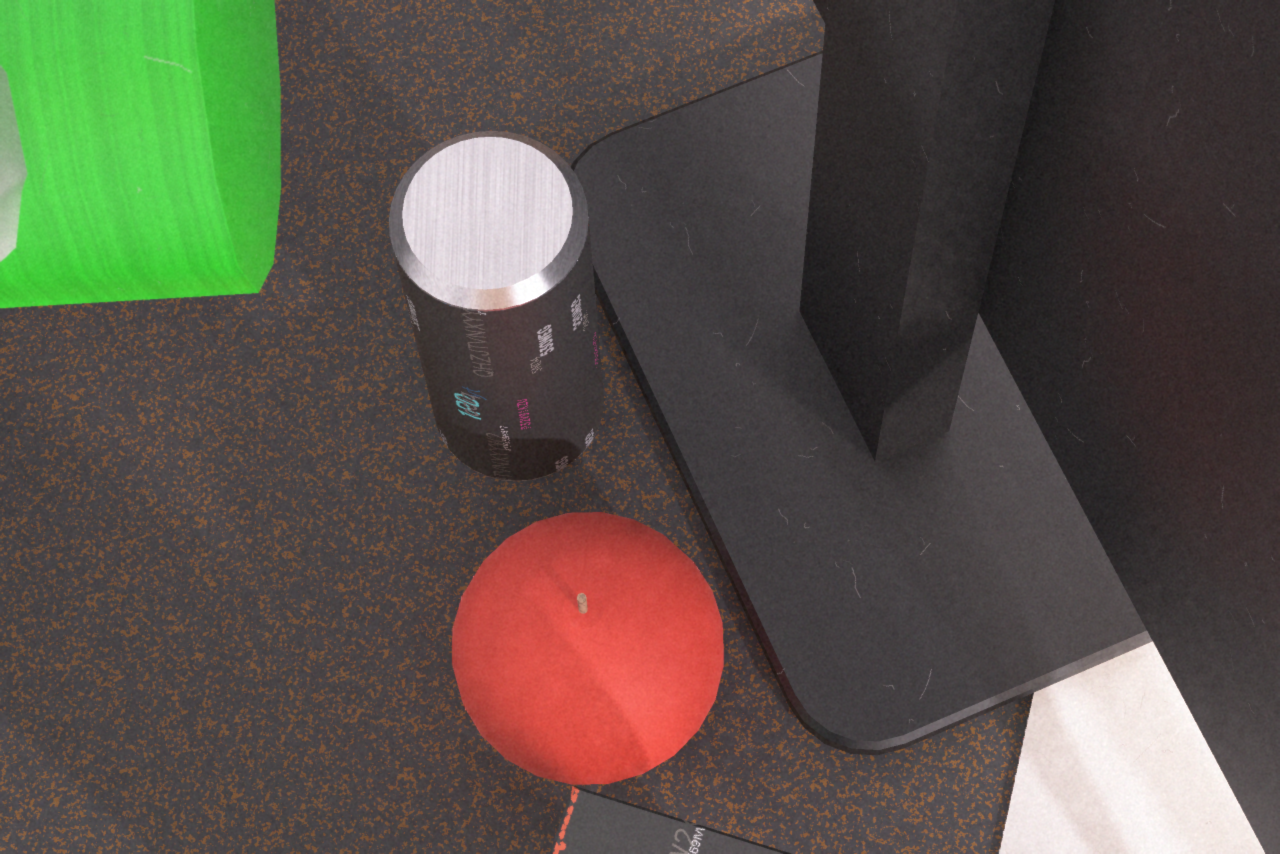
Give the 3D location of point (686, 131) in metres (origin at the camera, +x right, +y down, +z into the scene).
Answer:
(0.015, -0.095, 0.823)

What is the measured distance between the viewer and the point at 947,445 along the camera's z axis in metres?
0.780

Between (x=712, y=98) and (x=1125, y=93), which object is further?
(x=712, y=98)

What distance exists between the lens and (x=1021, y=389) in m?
0.697

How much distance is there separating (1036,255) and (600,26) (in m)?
0.258

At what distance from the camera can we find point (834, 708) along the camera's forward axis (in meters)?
0.750

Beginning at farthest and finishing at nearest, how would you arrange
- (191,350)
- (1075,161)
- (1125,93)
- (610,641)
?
(191,350) → (610,641) → (1075,161) → (1125,93)

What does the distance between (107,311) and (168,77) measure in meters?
0.455

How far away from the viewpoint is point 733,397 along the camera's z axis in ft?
2.584

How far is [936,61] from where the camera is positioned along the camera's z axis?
1.851ft

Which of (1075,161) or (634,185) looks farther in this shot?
(634,185)

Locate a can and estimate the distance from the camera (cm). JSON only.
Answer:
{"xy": [502, 301], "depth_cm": 67.1}

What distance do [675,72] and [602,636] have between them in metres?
0.228

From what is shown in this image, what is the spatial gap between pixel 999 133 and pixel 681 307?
21.2 centimetres

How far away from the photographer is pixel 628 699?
70.0 cm

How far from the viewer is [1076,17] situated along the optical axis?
54.9cm

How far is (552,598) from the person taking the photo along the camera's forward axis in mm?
703

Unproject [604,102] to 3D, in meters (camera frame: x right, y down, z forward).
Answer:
(-0.012, -0.106, 0.842)
